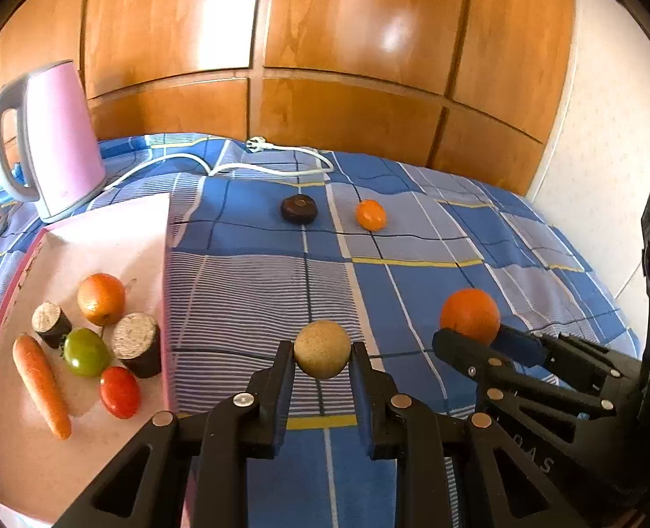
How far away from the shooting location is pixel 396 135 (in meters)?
0.503

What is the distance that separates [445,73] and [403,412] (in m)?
0.602

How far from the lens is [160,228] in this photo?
0.245 meters

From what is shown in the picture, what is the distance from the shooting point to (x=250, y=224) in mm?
281

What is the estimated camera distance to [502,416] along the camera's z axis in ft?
0.217

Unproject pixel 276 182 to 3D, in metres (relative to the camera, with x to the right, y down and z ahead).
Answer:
(-0.066, -0.112, 0.349)

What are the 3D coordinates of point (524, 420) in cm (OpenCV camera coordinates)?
(6.7, 5.1, 5.9)

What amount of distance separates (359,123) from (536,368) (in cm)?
49.6

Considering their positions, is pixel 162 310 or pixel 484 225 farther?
pixel 484 225

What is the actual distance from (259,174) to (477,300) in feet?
1.027

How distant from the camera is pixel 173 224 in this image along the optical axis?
262mm

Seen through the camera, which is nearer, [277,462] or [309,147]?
[277,462]

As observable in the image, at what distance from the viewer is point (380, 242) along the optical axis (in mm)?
292

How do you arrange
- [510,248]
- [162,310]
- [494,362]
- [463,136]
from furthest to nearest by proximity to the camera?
1. [463,136]
2. [510,248]
3. [162,310]
4. [494,362]

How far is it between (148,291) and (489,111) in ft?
2.320

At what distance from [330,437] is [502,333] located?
123 millimetres

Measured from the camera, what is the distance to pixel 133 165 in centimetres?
38.9

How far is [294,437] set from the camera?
0.127 metres

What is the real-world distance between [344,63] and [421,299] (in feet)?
1.431

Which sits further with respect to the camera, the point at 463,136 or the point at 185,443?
the point at 463,136

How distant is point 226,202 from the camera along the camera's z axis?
305 mm

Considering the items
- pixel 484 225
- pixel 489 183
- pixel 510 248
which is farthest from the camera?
pixel 489 183

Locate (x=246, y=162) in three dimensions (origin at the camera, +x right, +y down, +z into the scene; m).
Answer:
(-0.127, -0.168, 0.403)
